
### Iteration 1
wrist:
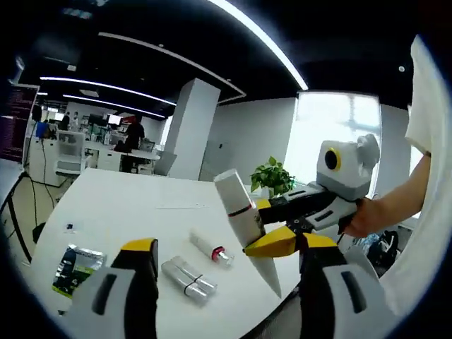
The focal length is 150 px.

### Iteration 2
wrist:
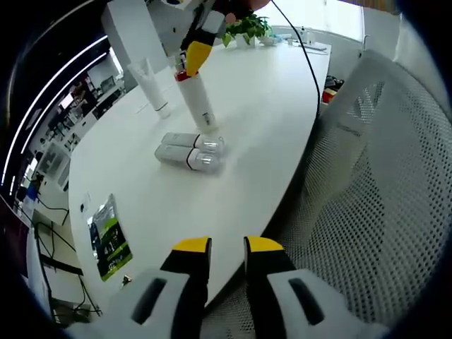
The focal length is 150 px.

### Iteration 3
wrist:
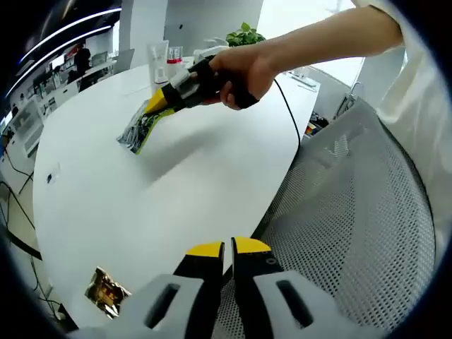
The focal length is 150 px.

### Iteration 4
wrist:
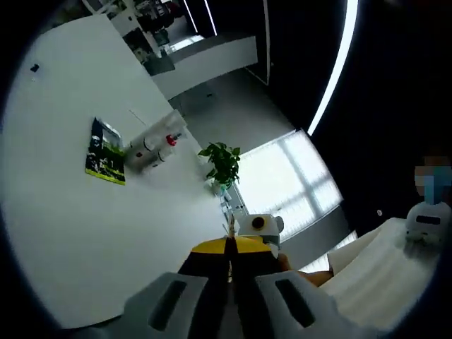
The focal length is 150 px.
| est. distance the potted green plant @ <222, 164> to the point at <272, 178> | 169 centimeters |
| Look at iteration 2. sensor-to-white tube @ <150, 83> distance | 28 centimeters |
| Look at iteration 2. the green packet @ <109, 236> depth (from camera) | 19 centimeters |
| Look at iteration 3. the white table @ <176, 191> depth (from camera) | 21 centimeters |
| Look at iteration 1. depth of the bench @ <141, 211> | 49 centimeters |
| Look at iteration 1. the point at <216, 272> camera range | 30 centimeters |
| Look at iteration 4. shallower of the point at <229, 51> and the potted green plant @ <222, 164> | The potted green plant @ <222, 164> |
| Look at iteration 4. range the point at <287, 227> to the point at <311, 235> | 52 centimeters |
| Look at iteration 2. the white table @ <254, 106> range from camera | 31 centimeters |
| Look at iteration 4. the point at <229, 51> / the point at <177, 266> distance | 329 centimeters |
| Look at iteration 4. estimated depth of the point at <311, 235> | 218 centimeters |
